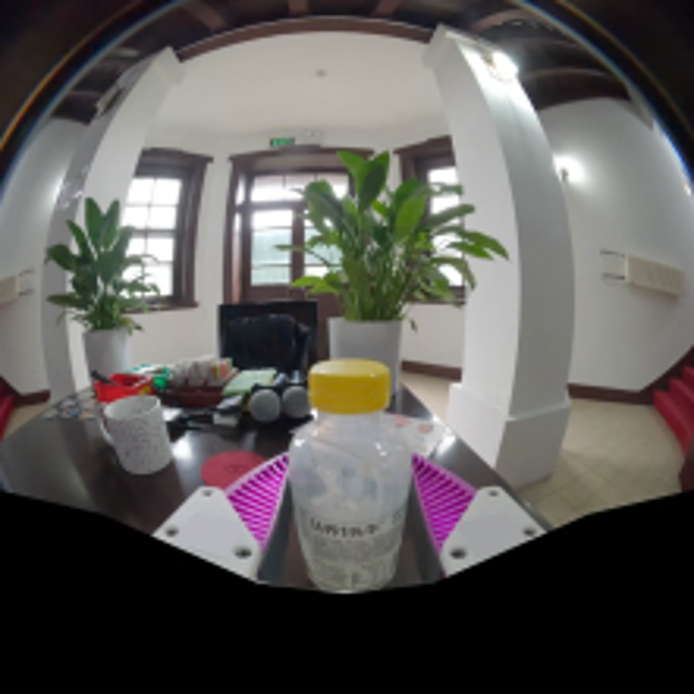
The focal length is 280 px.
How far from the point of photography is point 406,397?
56.2 centimetres

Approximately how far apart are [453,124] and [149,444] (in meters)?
1.807

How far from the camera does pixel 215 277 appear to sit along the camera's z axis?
3.088m

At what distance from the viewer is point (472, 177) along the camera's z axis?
1.061 meters

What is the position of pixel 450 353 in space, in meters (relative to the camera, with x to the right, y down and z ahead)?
(1.218, 0.074, 3.079)

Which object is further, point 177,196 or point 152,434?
point 177,196

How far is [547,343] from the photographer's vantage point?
37.12 inches

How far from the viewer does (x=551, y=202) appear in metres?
0.821

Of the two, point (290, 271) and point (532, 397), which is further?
point (290, 271)

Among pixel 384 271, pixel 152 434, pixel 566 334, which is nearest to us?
pixel 152 434

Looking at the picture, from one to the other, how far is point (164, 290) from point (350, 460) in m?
3.653

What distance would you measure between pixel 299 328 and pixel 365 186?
620 mm

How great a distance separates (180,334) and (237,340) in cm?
254.0

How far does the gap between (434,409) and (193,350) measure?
2907 mm

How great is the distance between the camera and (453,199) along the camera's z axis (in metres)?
2.834

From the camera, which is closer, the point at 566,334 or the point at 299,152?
the point at 566,334

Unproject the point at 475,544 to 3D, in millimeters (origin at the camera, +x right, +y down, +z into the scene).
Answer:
(41, 63, 62)

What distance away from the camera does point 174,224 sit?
280.6 cm

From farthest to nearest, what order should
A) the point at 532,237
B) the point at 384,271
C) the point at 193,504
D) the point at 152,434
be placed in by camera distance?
the point at 532,237, the point at 384,271, the point at 152,434, the point at 193,504

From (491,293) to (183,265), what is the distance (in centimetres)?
334.3

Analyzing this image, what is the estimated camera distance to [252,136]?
2737mm

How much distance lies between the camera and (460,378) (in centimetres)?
300.6

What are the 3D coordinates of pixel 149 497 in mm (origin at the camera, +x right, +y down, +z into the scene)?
(-219, 168, 205)
